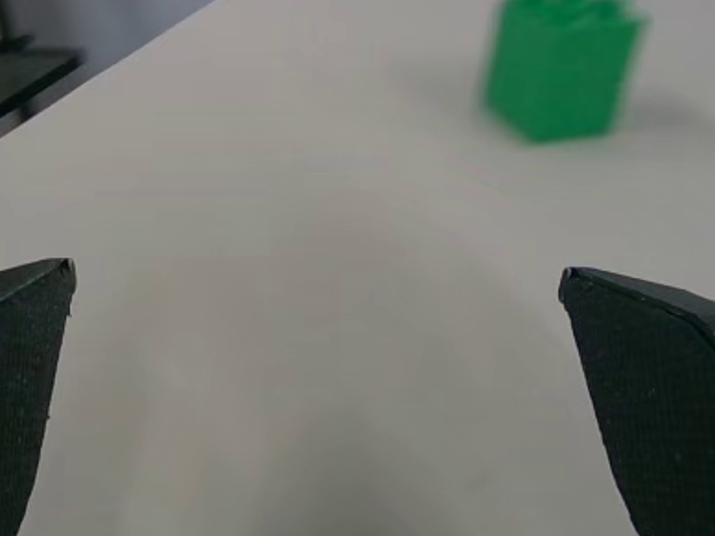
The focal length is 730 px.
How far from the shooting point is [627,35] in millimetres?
227

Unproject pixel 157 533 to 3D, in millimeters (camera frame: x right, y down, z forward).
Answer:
(-33, 44, 117)

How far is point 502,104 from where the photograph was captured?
0.809 ft

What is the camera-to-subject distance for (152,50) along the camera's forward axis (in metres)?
0.299

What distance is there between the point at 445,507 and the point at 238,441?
0.038 metres

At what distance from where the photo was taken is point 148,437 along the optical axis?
5.10 inches

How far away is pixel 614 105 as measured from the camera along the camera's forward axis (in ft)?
0.780

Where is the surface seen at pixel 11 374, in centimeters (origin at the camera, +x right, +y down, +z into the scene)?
(-3.7, 1.2, 7.4)

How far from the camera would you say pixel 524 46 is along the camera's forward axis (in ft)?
0.768

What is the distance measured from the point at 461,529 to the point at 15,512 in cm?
6.9

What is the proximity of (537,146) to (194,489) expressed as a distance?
15.7cm

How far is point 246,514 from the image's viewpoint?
12.1 centimetres

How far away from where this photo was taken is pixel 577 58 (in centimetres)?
22.6

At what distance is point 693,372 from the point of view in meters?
0.077

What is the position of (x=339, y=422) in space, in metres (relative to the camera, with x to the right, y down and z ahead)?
(-0.003, 0.028, 0.135)
